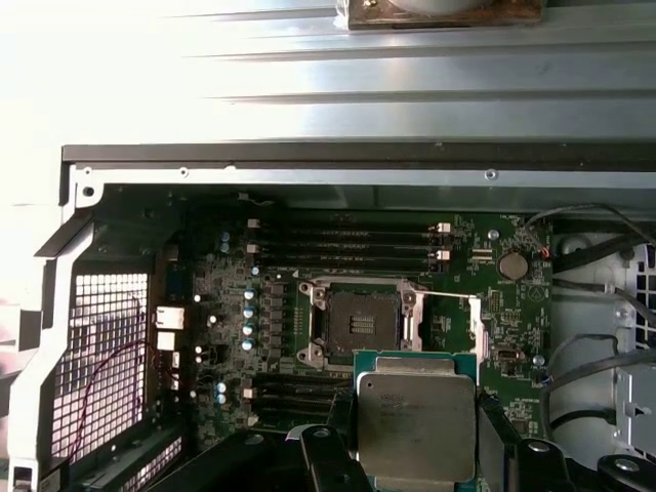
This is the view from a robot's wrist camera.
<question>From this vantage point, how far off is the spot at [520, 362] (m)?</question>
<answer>0.307</answer>
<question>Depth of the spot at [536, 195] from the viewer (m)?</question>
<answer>0.248</answer>
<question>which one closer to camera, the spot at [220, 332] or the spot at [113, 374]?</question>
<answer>spot at [113, 374]</answer>
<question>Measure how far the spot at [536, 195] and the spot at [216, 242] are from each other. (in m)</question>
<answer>0.243</answer>
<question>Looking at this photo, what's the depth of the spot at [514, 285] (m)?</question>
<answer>0.310</answer>
